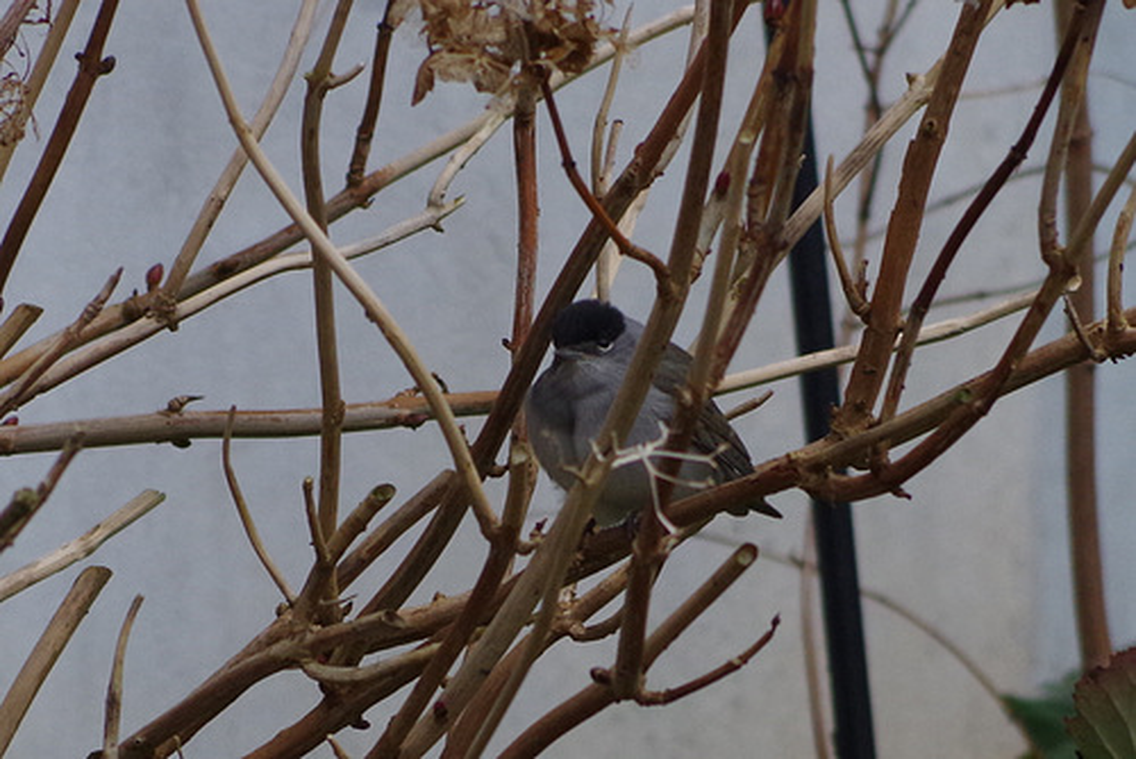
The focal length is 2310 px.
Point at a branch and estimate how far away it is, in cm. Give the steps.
Position in the image: (248, 516)
Endpoints: (230, 407), (289, 605)
Size in the image = √((289 - 230)² + (605 - 407)²) = 207 px
Real size ≈ 6.9 cm
Distance from the camera = focal length × real size / size in the image = 2310 × 6.9 / 207 = 77.0 cm
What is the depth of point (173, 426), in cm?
85.5
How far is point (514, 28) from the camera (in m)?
0.605
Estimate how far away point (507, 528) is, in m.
0.655
